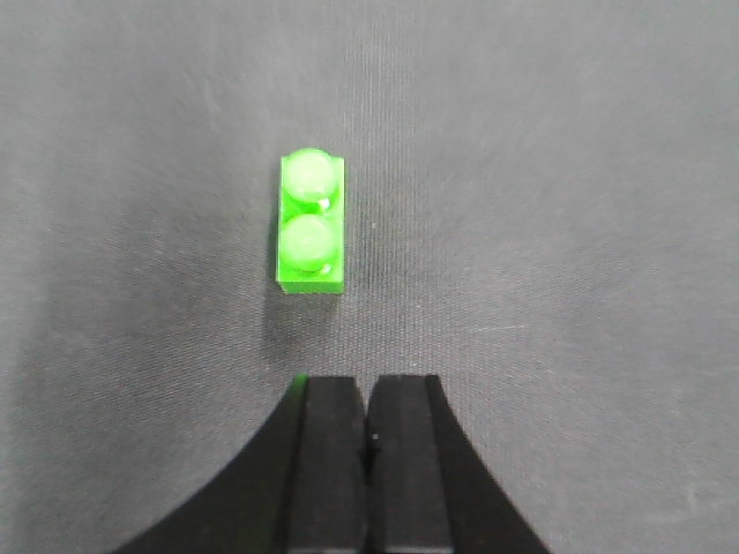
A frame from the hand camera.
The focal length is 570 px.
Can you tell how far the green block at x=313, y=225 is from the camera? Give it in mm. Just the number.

237

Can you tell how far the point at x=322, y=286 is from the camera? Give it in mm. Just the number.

262

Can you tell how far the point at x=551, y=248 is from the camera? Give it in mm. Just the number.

295

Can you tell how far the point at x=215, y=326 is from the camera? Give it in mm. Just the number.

278

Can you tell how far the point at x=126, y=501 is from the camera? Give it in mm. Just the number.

256

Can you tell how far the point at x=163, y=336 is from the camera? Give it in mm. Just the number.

276

